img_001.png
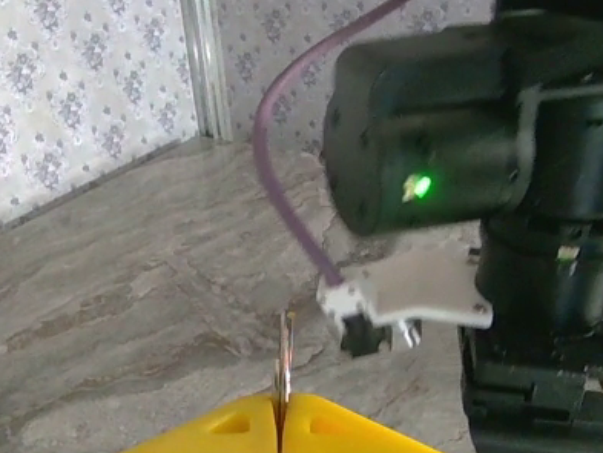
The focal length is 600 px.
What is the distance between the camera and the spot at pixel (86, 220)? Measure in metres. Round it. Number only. 0.71
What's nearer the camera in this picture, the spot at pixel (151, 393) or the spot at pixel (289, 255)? spot at pixel (151, 393)
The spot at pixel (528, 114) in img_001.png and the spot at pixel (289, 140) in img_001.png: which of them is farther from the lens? spot at pixel (289, 140) in img_001.png
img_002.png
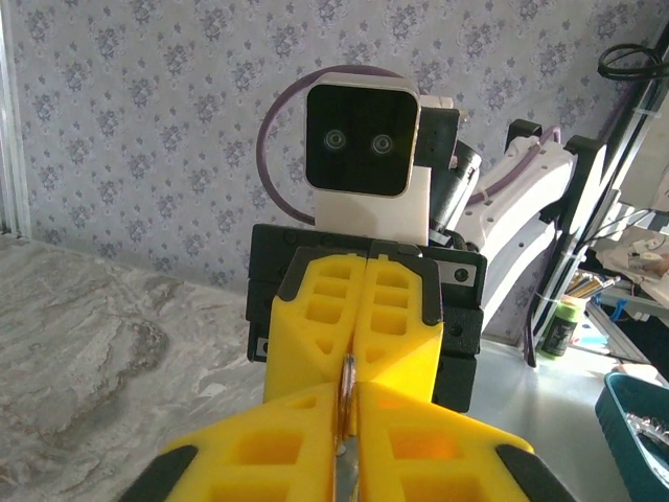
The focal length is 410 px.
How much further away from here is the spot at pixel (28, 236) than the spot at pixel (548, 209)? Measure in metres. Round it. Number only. 0.39
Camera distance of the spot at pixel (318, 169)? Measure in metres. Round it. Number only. 0.16
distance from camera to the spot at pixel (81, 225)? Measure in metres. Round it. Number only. 0.81
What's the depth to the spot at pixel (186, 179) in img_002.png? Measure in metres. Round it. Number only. 0.75
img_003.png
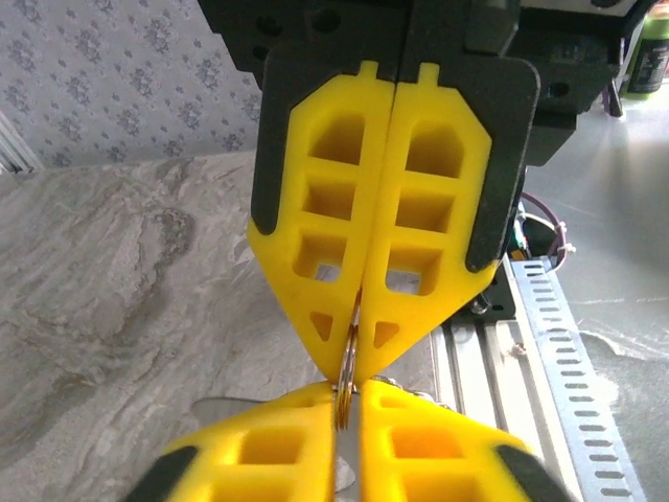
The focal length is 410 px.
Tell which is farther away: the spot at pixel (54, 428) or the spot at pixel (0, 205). spot at pixel (0, 205)
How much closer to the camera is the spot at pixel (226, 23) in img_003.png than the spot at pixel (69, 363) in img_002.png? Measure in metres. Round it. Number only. 0.41
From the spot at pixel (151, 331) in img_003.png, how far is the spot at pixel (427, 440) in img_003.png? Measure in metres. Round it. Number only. 0.42
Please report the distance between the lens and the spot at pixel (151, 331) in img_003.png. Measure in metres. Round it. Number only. 0.43
